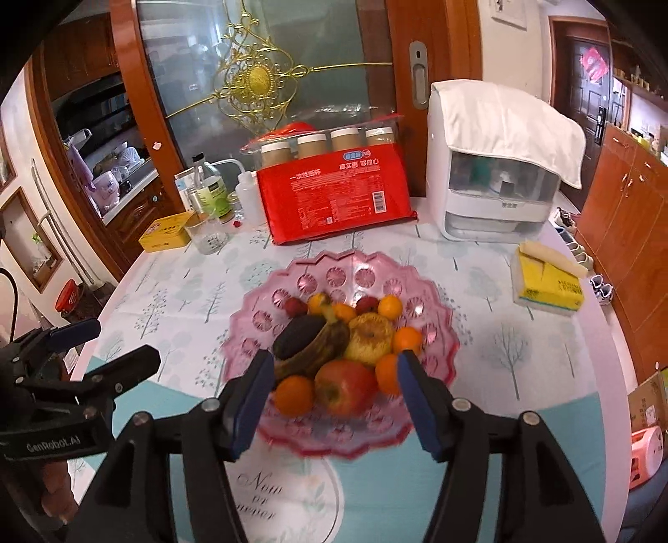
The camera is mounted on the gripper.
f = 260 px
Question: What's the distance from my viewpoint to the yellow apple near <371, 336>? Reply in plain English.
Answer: Depth: 11.2 inches.

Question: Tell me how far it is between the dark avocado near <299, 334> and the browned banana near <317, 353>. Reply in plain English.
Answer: It's about 1.7 inches.

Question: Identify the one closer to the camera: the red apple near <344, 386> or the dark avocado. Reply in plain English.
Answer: Going with the red apple.

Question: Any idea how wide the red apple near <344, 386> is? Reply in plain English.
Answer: I'd estimate 2.6 inches.

